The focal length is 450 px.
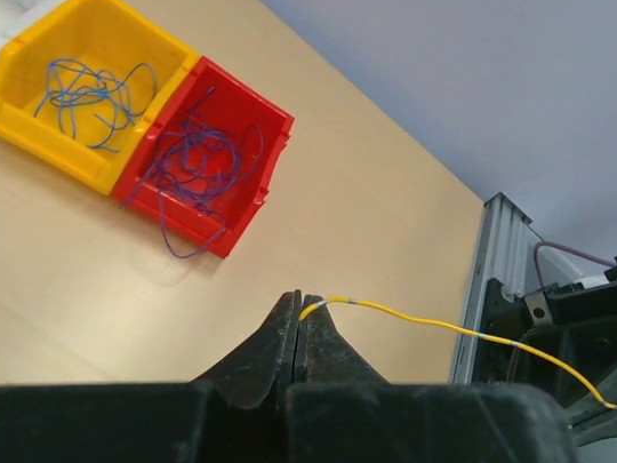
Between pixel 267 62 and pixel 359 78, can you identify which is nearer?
pixel 267 62

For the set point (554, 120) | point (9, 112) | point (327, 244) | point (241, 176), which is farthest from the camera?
point (554, 120)

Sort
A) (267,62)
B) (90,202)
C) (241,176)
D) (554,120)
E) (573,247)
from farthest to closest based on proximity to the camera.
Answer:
(573,247) > (554,120) > (267,62) > (241,176) > (90,202)

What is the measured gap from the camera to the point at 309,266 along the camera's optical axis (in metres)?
0.525

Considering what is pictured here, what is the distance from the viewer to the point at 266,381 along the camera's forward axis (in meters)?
0.076

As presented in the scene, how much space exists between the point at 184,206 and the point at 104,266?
0.089 metres

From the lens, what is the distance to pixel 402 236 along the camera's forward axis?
64.5 cm

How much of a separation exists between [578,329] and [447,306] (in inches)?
15.98

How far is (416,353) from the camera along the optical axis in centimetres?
55.0

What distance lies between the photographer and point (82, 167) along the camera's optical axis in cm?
39.7

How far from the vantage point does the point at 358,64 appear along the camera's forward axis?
76.6cm

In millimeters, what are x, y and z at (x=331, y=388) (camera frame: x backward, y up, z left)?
(-33, -12, -2)

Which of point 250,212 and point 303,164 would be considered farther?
point 303,164

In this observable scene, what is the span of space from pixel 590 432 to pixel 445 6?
2.136 ft

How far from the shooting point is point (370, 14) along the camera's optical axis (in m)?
0.712

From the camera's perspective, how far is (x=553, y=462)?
0.096 ft

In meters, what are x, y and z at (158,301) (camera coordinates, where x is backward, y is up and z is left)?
(-0.414, -0.065, 0.139)

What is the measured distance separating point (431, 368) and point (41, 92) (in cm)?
52.4

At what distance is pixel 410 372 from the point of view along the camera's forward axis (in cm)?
53.1

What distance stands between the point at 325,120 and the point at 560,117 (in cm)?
37.9

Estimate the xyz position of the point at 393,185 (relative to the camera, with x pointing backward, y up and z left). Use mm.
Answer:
(-689, 70, -131)

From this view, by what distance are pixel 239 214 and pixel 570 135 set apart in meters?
0.582

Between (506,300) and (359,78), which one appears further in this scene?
(359,78)
